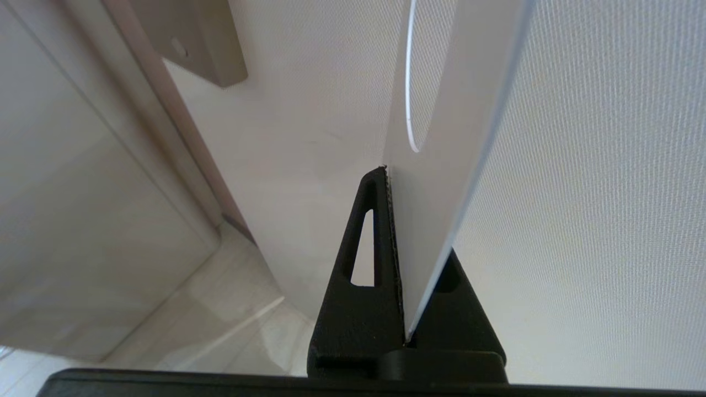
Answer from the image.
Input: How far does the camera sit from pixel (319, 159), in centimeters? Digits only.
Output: 29.0
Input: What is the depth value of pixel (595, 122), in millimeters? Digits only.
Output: 135
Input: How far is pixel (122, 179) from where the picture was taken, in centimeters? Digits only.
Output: 69.0
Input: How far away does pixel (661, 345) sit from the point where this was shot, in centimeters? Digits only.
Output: 19.7
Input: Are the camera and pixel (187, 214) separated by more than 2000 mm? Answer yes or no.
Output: no
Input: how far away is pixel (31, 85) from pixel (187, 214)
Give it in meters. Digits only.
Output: 0.468
